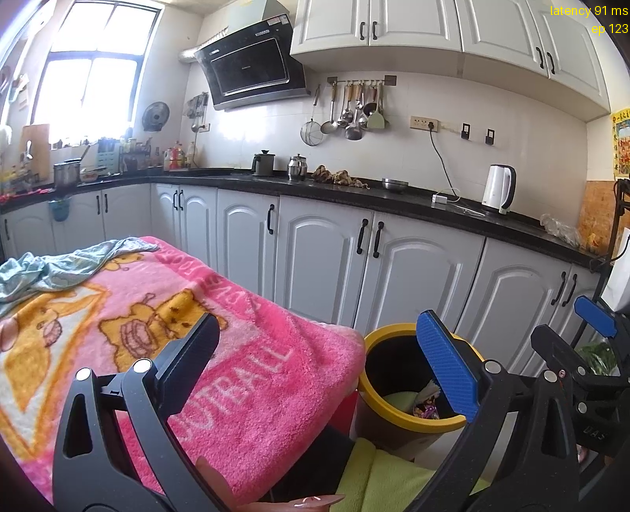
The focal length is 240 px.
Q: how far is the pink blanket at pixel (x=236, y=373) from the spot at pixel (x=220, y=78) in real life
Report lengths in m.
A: Approximately 2.01 meters.
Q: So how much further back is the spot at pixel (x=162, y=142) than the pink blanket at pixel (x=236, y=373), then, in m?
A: Approximately 1.59 meters.
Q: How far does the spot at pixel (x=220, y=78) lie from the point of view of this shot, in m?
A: Approximately 1.44 meters.
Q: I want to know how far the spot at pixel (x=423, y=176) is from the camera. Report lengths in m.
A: Approximately 1.18 meters.
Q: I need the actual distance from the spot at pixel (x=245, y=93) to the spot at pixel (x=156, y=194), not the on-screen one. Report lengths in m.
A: Approximately 0.99 meters.
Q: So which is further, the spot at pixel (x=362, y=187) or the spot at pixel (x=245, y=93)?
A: The spot at pixel (x=245, y=93).
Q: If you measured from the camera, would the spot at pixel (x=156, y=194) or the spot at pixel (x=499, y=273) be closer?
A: The spot at pixel (x=499, y=273).
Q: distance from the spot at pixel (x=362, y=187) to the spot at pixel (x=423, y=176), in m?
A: Approximately 0.35 meters.
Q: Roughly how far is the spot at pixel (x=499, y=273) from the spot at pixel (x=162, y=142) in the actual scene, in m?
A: Approximately 2.69 meters.
